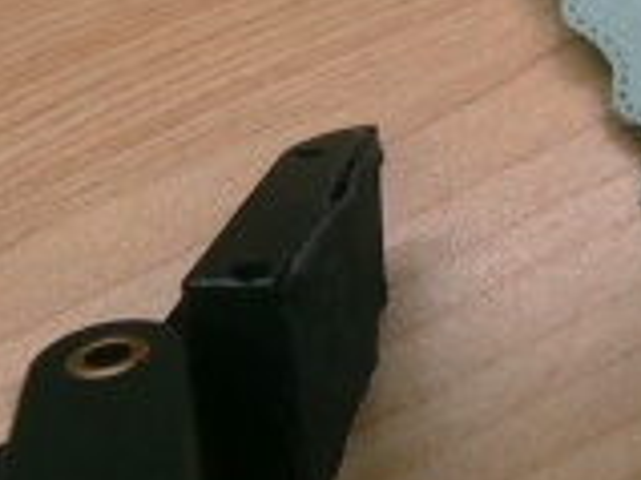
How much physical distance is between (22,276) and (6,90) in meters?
0.030

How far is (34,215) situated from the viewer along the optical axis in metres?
0.126

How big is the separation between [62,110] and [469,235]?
0.061 metres

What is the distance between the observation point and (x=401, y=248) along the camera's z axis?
113 mm

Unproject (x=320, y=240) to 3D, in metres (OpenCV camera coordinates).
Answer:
(0.000, 0.000, 0.076)

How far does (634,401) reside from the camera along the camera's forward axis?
0.099 metres

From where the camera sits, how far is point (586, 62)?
0.393 feet

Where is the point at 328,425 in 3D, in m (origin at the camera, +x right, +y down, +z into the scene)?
(0.001, 0.016, 0.079)

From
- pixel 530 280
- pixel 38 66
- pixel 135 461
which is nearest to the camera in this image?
pixel 135 461

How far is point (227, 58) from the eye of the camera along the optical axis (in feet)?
0.431

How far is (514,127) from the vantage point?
118mm

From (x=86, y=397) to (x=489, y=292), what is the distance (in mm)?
55

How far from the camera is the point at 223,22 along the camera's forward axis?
0.135 m

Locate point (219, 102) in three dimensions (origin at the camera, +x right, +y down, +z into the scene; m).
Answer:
(-0.014, -0.020, 0.128)

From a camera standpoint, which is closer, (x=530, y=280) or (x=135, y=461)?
(x=135, y=461)

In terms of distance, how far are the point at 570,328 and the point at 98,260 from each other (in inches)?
2.38

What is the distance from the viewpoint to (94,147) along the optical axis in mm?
129

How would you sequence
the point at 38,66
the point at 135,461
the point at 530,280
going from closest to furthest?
the point at 135,461
the point at 530,280
the point at 38,66

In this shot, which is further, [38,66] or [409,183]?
[38,66]

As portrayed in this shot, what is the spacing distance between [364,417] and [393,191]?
0.030m

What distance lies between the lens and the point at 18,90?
0.445 ft

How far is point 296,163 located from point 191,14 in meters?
0.057
